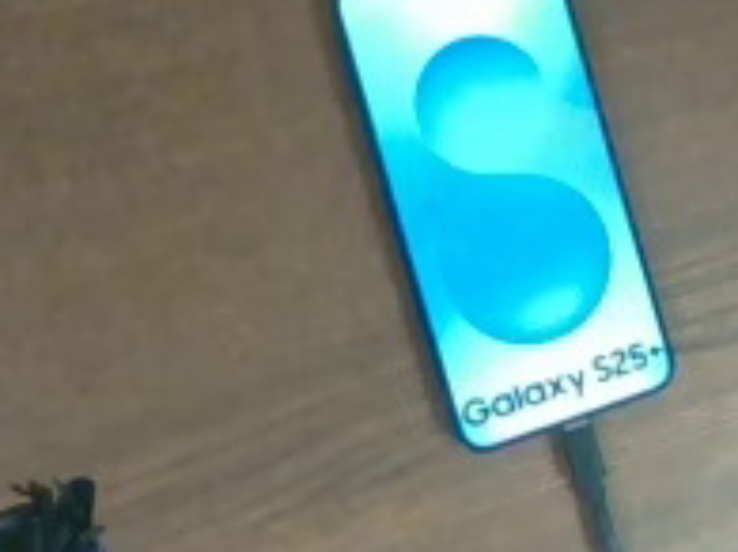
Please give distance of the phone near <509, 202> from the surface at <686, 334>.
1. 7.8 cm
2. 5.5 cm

1.

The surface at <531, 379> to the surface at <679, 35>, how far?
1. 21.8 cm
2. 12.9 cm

2.

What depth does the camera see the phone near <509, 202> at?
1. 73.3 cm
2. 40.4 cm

2.

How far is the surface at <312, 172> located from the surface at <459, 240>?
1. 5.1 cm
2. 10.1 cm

1.

